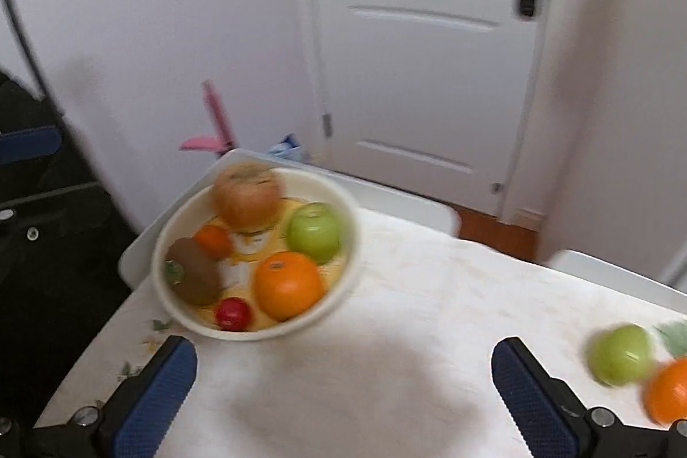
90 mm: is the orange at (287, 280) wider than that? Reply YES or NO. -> NO
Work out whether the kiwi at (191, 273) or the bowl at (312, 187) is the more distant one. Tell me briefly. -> The bowl is deeper.
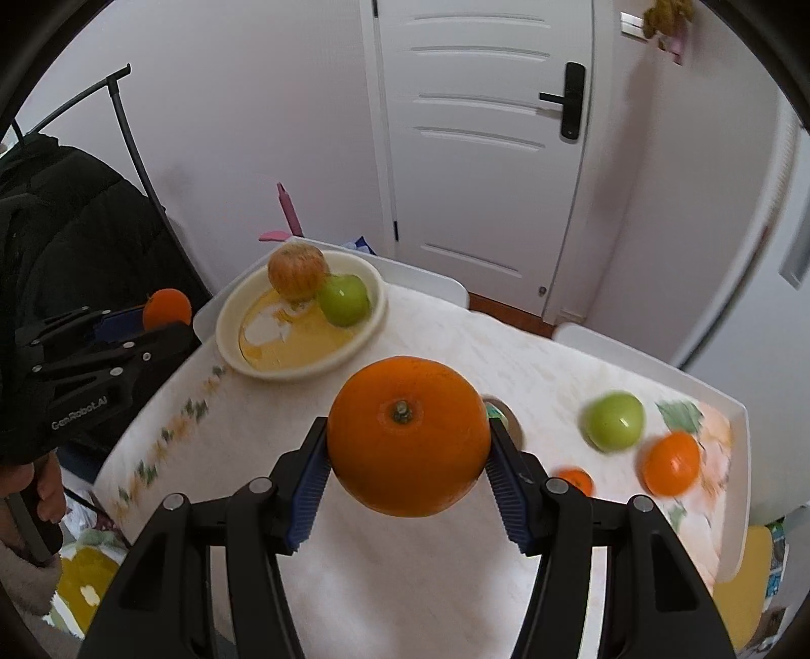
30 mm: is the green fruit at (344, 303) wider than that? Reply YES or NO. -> YES
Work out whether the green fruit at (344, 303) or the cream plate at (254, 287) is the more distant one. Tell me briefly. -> The cream plate is deeper.
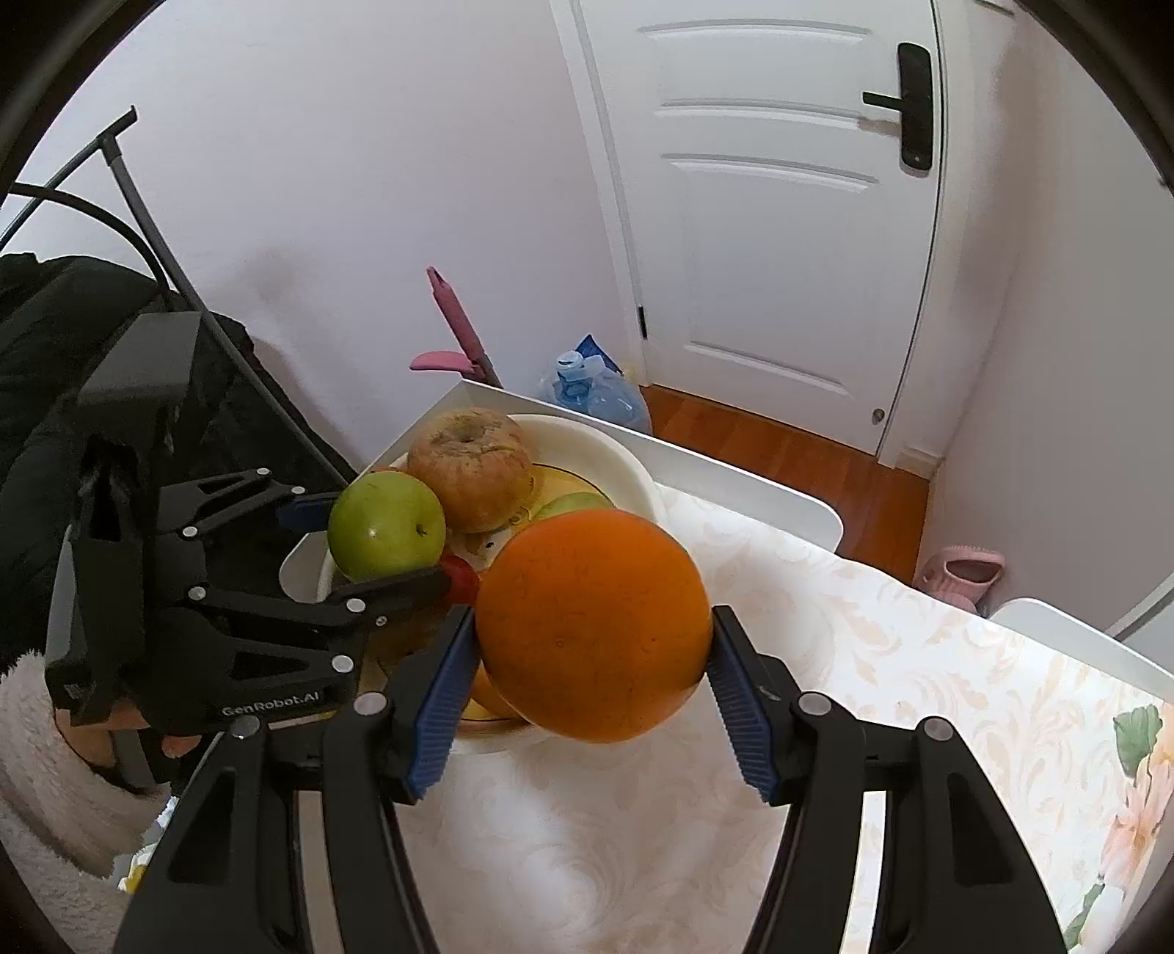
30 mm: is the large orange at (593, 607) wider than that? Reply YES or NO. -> YES
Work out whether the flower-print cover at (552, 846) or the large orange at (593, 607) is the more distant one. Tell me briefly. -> The flower-print cover is deeper.
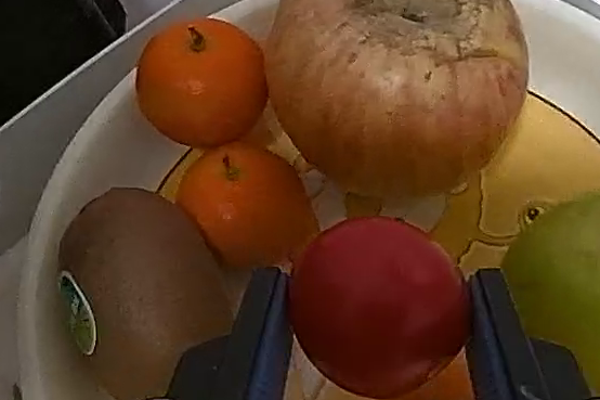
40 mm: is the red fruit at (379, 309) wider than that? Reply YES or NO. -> NO
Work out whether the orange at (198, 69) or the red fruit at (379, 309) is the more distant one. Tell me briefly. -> The orange is deeper.
